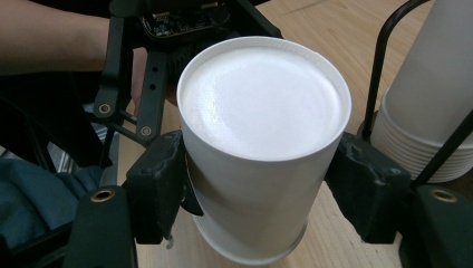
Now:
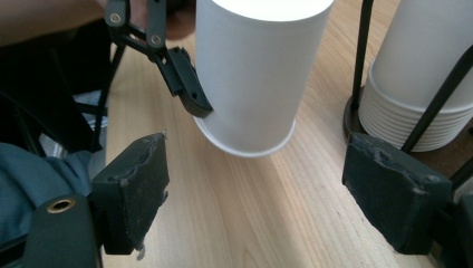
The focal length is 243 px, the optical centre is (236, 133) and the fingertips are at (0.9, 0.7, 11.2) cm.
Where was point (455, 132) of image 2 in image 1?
[469, 166]
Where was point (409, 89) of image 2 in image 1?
[422, 127]
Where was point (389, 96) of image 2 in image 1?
[403, 129]
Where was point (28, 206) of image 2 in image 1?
[40, 225]
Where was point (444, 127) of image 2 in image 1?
[459, 162]
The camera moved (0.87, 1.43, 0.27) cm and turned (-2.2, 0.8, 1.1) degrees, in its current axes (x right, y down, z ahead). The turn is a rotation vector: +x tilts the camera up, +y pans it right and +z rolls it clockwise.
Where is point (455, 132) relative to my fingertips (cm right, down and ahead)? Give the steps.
Match in image 1: (469, 166)
Lens distortion: small
With the camera's turn undone = (469, 166) rotated by (2.2, -0.8, -1.1) degrees = (462, 152)
Parallax in y = 152 - 132 = 20 px
Pixels from centre = 152 - 133 = 19 px
Depth = (focal length * move down - pixels from centre * move ahead) / parallax = (243 * 1.43 - 19 * 0.27) / 20 = (347.49 - 5.13) / 20 = 342.36 / 20 = 17.1 cm
Right of the camera ≈ 15.6 cm
Down from the camera ≈ -0.1 cm
Offset = (right, down, depth) - fingertips = (15.6, -0.1, 17.1) - (0.9, 0.7, 11.2) = (14.7, -0.8, 5.9) cm
Is that point where the fingertips would close? no
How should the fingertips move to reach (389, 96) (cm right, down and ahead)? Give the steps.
Match in image 1: (403, 129)
Lens distortion: small
With the camera's turn undone = (403, 129) rotated by (2.2, -0.8, -1.1) degrees = (398, 117)
Parallax in y = 117 - 96 = 21 px
Pixels from centre = 117 - 133 = -16 px
Depth = (focal length * move down - pixels from centre * move ahead) / parallax = (243 * 1.43 - (-16) * 0.27) / 21 = (347.49 - (-4.32)) / 21 = 351.81 / 21 = 16.8 cm
Right of the camera ≈ 10.8 cm
Down from the camera ≈ -2.6 cm
Offset = (right, down, depth) - fingertips = (10.8, -2.6, 16.8) - (0.9, 0.7, 11.2) = (9.9, -3.3, 5.6) cm
Is that point where the fingertips would close? no
